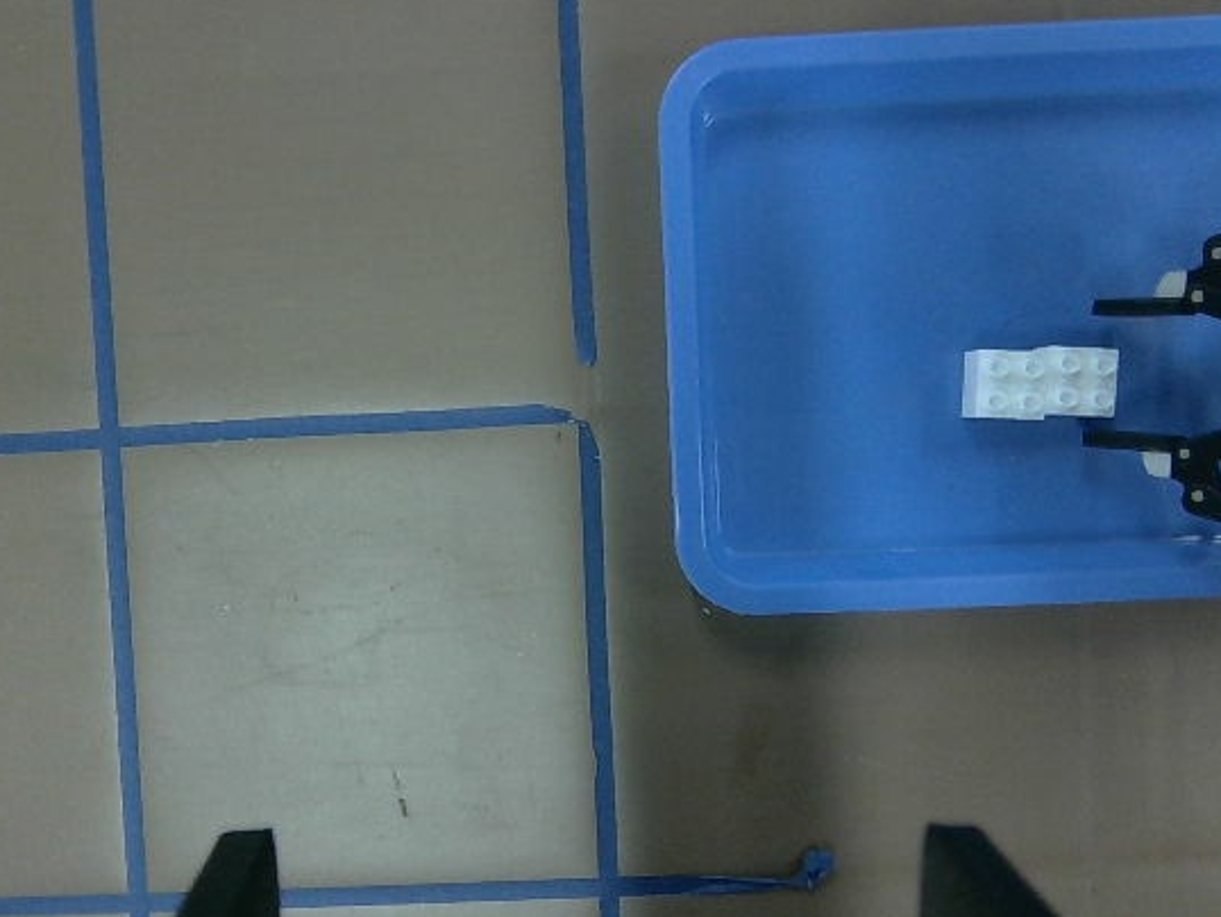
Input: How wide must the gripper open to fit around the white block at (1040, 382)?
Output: 33 mm
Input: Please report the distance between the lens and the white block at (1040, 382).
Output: 494 mm
